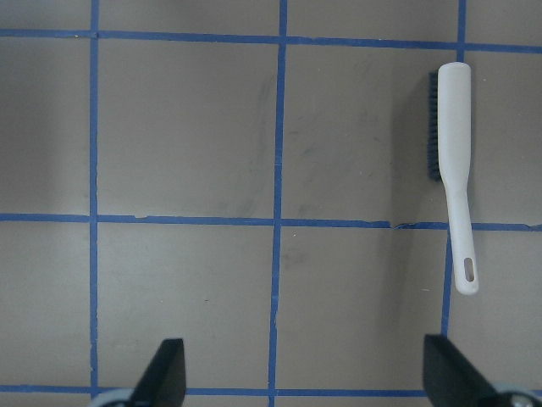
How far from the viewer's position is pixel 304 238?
21.07 inches

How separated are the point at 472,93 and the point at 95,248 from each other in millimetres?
549

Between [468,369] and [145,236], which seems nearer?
[468,369]

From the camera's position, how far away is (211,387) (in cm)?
54.8

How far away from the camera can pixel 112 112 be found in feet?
1.69

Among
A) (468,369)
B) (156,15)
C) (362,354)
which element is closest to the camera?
(468,369)

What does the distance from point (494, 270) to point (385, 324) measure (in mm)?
170

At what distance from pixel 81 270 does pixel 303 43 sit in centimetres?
42.4

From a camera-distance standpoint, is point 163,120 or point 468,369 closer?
point 468,369

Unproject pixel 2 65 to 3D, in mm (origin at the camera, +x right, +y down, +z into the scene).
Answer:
(-358, -176, 507)

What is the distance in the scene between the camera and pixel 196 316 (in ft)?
1.77

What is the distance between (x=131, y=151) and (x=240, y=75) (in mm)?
176

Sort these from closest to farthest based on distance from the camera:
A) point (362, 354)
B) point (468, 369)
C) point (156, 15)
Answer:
point (468, 369), point (156, 15), point (362, 354)

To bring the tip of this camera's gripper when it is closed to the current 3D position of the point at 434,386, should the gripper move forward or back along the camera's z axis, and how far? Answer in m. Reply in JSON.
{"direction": "back", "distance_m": 0.024}

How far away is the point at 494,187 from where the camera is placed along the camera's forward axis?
1.759 ft

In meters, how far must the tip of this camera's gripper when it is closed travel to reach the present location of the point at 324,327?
0.41

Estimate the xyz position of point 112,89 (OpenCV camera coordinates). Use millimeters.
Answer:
(-215, -146, 514)

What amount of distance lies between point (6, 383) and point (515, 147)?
775mm

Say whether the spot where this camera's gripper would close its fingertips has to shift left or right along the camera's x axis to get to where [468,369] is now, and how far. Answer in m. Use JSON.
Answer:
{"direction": "right", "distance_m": 0.048}

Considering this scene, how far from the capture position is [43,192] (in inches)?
20.48

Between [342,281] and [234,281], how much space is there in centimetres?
14.9

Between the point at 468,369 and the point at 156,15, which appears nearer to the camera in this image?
the point at 468,369

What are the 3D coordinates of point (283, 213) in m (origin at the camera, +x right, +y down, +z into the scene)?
(0.010, 0.017, 0.532)

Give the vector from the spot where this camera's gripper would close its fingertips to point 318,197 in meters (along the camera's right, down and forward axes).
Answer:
(0.047, -0.064, 0.372)

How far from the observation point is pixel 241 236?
53.3 cm

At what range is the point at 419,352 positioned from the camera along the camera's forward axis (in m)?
0.55

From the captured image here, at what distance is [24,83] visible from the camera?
51.0 cm
